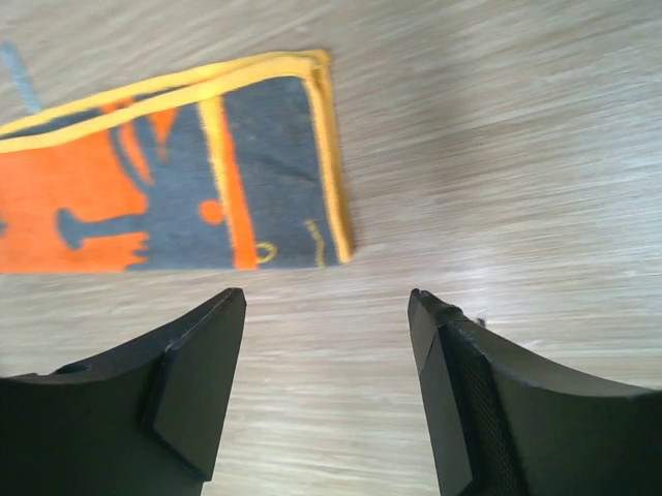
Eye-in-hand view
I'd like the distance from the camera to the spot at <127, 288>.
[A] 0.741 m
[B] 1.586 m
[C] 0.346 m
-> C
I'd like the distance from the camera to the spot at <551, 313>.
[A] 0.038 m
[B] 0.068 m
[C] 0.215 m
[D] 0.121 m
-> C
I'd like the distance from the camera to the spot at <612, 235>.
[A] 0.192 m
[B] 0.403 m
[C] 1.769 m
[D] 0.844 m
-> A
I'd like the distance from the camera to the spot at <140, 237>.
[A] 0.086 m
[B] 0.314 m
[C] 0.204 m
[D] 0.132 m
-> B
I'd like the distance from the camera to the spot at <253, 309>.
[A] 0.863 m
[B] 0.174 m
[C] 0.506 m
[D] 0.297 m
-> D
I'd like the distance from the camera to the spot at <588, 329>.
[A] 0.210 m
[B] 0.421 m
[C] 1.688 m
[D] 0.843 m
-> A
